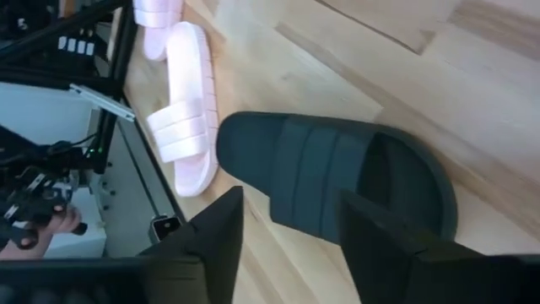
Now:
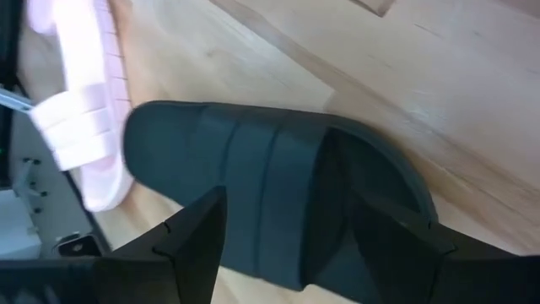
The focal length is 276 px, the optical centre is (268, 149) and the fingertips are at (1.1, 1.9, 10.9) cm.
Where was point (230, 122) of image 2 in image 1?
[306, 129]
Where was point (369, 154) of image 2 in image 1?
[407, 152]
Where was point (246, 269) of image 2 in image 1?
[314, 233]
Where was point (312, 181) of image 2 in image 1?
[361, 171]
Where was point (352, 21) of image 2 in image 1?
[397, 57]
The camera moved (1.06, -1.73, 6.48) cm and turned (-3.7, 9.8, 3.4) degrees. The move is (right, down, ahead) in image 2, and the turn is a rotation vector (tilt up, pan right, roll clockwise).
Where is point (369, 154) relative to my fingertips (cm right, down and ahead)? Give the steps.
In image 1: (407, 152)
Lens distortion: small
Without the rotation = (407, 152) rotated by (3.7, -9.8, -3.4) degrees = (352, 128)
Shift in y = 128 - 154 = -26 px
Pixels from centre = 128 - 149 = -21 px
Depth = (focal length * move down - pixels from centre * move ahead) / shift = (276 * (-1.73) - (-21) * 6.48) / (-26) = (-477.48 - (-136.08)) / (-26) = -341.4 / (-26) = 13.1 cm
Right of the camera = (x - centre x) * depth / focal length = (369 - 268) * 13.1 / 276 = 4.8 cm
Down from the camera = (y - centre y) * depth / focal length = (154 - 149) * 13.1 / 276 = 0.2 cm
From the fingertips = (right, down, depth) - fingertips = (4.8, 0.2, 13.1) - (1.1, 1.9, 10.9) = (3.7, -1.7, 2.2) cm
Is that point where the fingertips would close? no
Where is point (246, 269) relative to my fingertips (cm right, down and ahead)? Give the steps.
In image 1: (314, 233)
Lens distortion: small
Without the rotation = (314, 233) rotated by (3.7, -9.8, -3.4) degrees = (270, 211)
Shift in y = 211 - 269 = -58 px
Pixels from centre = 211 - 149 = 62 px
Depth = (focal length * move down - pixels from centre * move ahead) / shift = (276 * (-1.73) - 62 * 6.48) / (-58) = (-477.48 - 401.76) / (-58) = -879.24 / (-58) = 15.2 cm
Right of the camera = (x - centre x) * depth / focal length = (246 - 268) * 15.2 / 276 = -1.2 cm
Down from the camera = (y - centre y) * depth / focal length = (269 - 149) * 15.2 / 276 = 6.6 cm
From the fingertips = (right, down, depth) - fingertips = (-1.2, 6.6, 15.2) - (1.1, 1.9, 10.9) = (-2.3, 4.7, 4.3) cm
Is that point where the fingertips would close? no
